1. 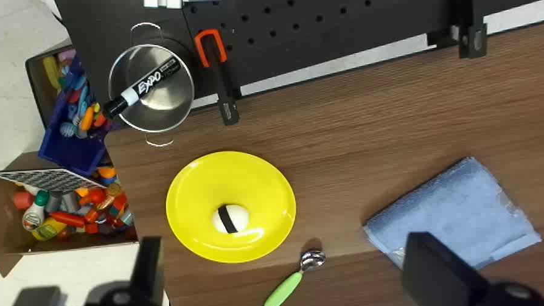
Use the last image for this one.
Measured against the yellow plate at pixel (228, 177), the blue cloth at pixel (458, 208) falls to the right in the image.
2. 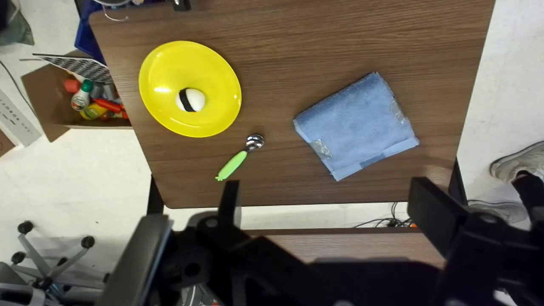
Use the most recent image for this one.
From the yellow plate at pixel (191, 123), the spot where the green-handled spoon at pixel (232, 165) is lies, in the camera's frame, 3.1 inches to the right, 3.4 inches down and 1.9 inches forward.
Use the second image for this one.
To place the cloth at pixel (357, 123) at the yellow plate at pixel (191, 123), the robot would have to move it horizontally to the left in the image.
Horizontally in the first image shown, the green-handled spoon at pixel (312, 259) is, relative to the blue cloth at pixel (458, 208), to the left.
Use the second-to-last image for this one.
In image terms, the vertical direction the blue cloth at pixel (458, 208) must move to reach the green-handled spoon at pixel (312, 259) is down.
